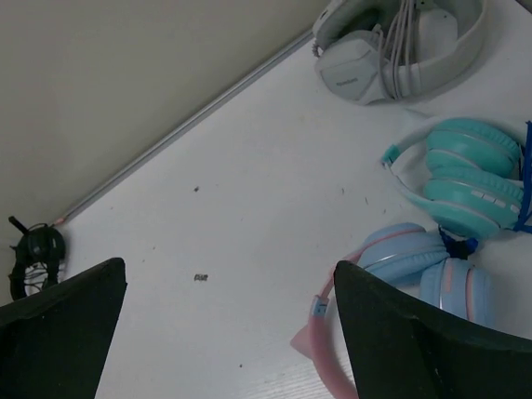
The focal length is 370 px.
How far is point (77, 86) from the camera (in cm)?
65.3
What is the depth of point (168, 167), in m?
0.738
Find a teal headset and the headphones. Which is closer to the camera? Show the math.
Teal headset: pixel (472, 200), depth ≈ 34.2 cm
Headphones: pixel (367, 39), depth ≈ 44.9 cm
Compare the depths: 34.2 < 44.9
Answer: teal headset
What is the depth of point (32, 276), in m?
0.882
